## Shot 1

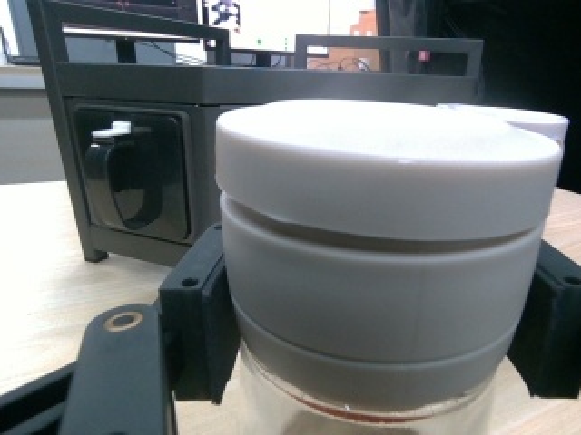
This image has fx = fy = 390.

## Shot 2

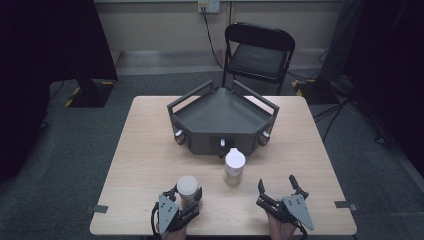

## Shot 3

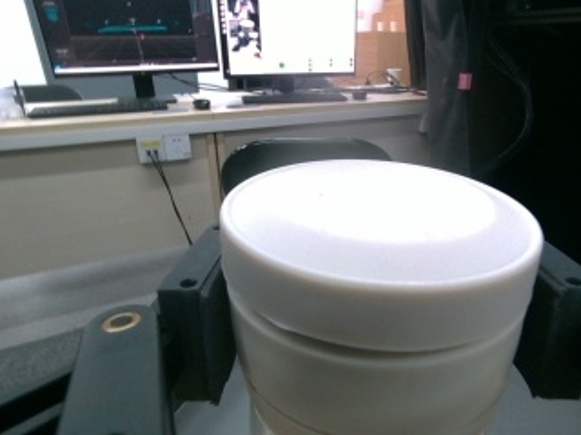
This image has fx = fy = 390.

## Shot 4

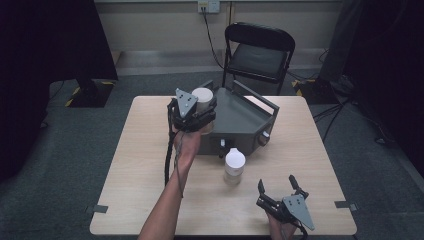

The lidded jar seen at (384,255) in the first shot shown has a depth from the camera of 0.055 meters.
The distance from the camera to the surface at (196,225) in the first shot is 0.250 meters.
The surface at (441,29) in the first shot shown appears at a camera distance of 1.515 meters.
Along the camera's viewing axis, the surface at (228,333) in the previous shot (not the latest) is 0.085 meters out.
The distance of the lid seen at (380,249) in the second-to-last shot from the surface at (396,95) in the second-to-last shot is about 1.904 meters.
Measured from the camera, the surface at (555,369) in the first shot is 0.071 meters away.
